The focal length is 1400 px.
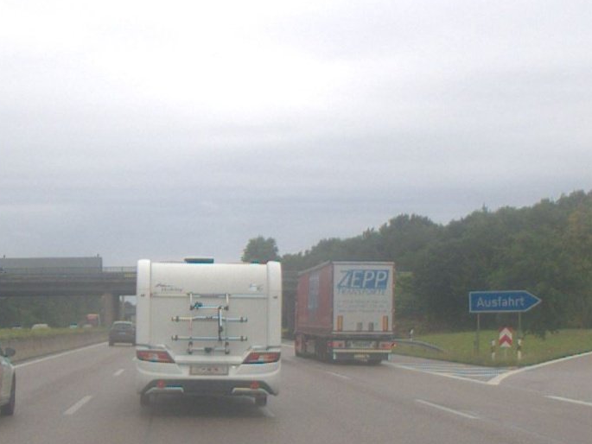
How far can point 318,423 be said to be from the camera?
72.7ft

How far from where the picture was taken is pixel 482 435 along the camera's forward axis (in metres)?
19.9

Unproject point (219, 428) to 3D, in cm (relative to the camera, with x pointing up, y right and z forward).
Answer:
(-292, -113, 2054)

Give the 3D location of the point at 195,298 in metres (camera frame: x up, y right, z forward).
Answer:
(-1.15, -1.59, 22.04)

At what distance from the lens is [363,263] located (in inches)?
2171

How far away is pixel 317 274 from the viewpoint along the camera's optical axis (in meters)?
62.2

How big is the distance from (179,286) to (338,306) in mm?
32817

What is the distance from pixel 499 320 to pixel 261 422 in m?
36.6

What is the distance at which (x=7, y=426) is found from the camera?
67.5ft

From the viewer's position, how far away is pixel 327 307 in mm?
57932

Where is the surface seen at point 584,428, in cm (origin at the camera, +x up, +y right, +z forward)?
(-304, 443, 2164)

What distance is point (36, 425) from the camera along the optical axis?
2066 cm

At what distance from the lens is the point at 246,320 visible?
71.7 ft

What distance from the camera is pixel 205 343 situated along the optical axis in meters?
22.0
